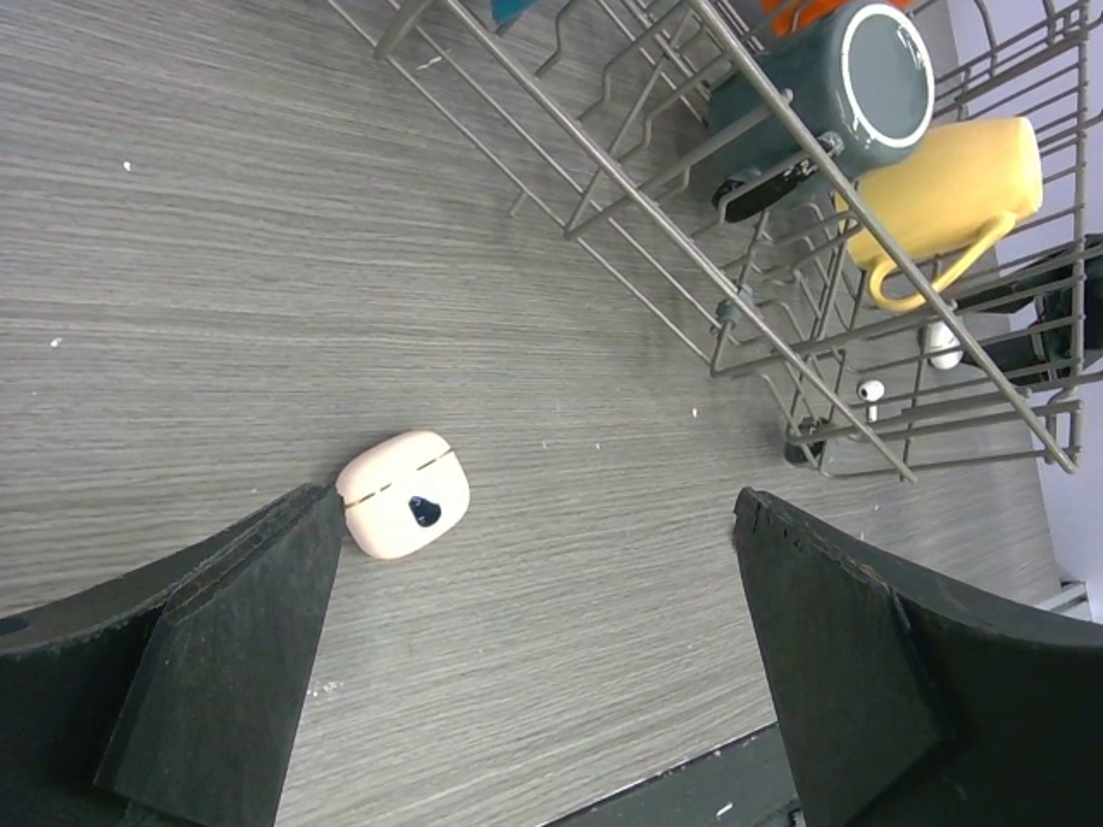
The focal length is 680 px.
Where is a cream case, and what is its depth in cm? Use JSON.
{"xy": [404, 495], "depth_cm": 26.7}
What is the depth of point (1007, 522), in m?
0.637
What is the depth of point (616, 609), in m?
0.349
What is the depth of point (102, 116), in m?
0.247
